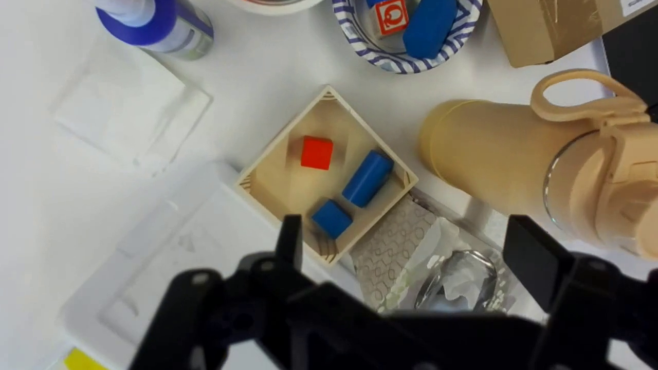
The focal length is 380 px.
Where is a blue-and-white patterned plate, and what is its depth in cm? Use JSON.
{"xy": [400, 67], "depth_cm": 37.9}
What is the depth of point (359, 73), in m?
0.411
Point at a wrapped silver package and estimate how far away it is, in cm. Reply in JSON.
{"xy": [395, 247], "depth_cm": 37.4}
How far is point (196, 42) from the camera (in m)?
0.330
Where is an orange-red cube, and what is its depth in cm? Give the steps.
Pixel: (316, 152)
Edge pixels: (314, 168), (318, 137)
Size in the image = √((318 − 314)² + (168 − 137)²) = 31 px
True size ≈ 3.4 cm
Distance from the camera = focal length × true size ÷ size in the image = 380 × 3.4 ÷ 31 = 41.7 cm
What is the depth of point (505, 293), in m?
0.428
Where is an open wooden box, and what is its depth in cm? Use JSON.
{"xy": [259, 203], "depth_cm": 41.3}
